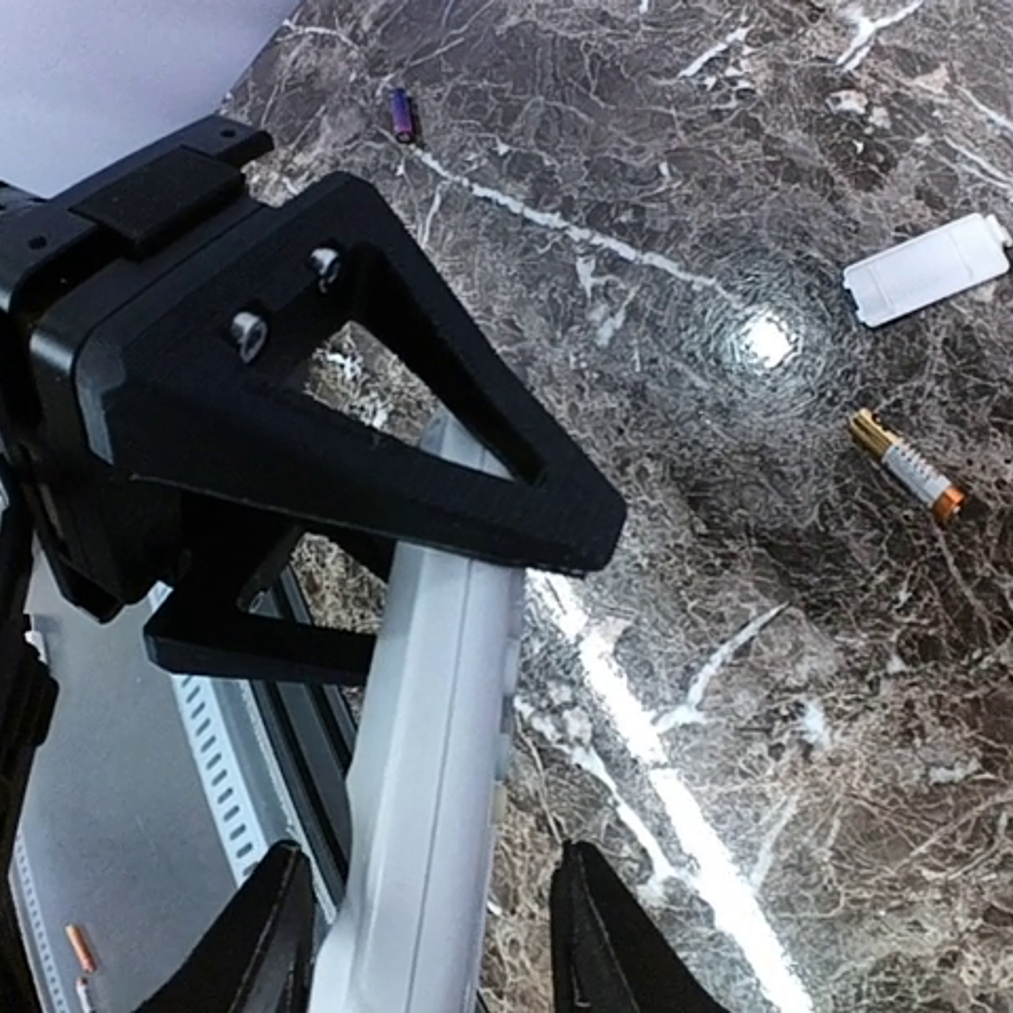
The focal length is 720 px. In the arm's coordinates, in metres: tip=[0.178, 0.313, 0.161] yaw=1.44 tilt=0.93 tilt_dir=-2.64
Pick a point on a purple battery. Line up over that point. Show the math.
Purple battery: pixel (404, 125)
Spot straight below the gripper: (436, 875)
Offset right in the picture ≈ -0.139 m
Offset up in the picture ≈ 0.331 m
Picture right, in the arm's axes = (cos(yaw), sin(yaw)) = (cos(1.44), sin(1.44)) = (0.130, 0.991)
Picture up, in the arm's axes = (-sin(yaw), cos(yaw)) = (-0.991, 0.130)
Move = offset right · picture right + offset up · picture up = -0.139 · (0.130, 0.991) + 0.331 · (-0.991, 0.130) = (-0.346, -0.095) m
Goal = tip + move = (0.178, 0.313) + (-0.346, -0.095) = (-0.168, 0.218) m
Distance to move = √((-0.346)² + (-0.095)²) = 0.359 m
Lined up already (within 0.02 m)? 0.359 ≥ 0.02, so no
